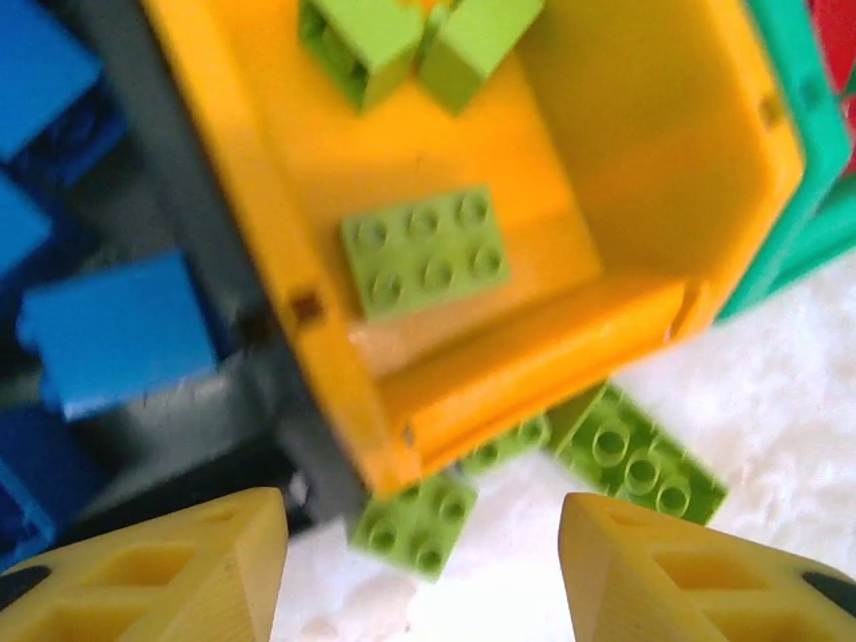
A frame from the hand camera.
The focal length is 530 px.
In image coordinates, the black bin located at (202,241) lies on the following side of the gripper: left.
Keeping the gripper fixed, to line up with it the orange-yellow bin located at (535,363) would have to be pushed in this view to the left.
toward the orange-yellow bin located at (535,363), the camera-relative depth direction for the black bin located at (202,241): farther
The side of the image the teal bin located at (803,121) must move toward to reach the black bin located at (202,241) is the left.
